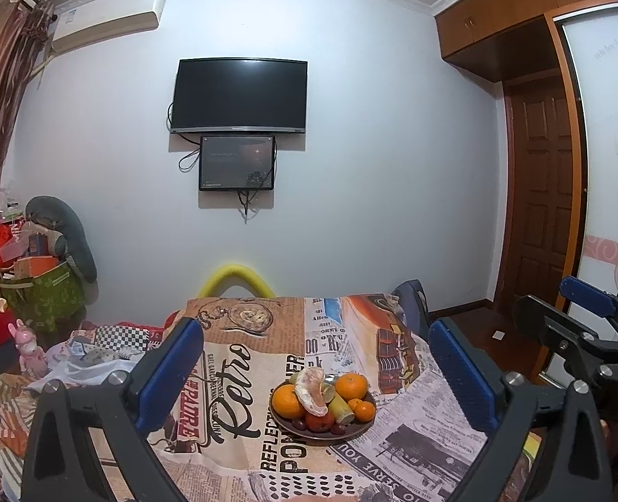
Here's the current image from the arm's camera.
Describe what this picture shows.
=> A room seen between dark gripper arms with blue pads, with a cloth-covered table in front, a cluttered area to the left, screens on a pale wall and a wooden door to the right.
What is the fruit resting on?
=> The fruit is on a round plate.
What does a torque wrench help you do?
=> It helps you tighten a bolt or nut to a set amount of torque.
Does the newspaper-print tablecloth at (235, 404) lie beyond 8 inches of the camera?
=> Yes
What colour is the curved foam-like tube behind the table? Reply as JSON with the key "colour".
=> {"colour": "yellow"}
Depth-wise, which is further back, the plate at (316, 438) or the spot at (311, 139)?
=> Looking at the plate at (316, 438) and the spot at (311, 139), the one further back is the spot at (311, 139).
